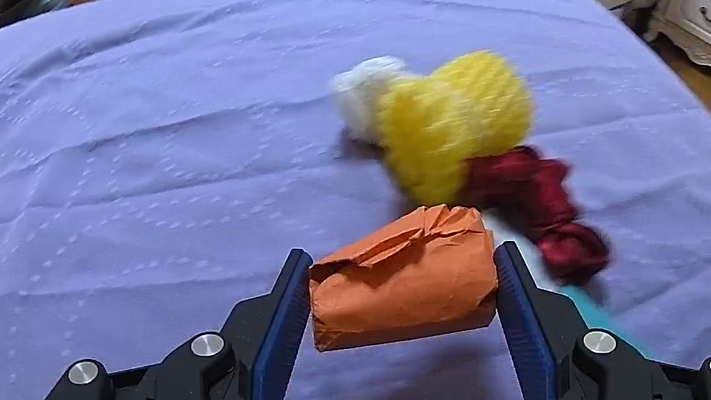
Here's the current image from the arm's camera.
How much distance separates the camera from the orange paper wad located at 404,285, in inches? The camera is 4.1 inches from the orange paper wad located at 404,285.
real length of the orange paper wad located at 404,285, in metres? I make the orange paper wad located at 404,285 about 0.047 metres.
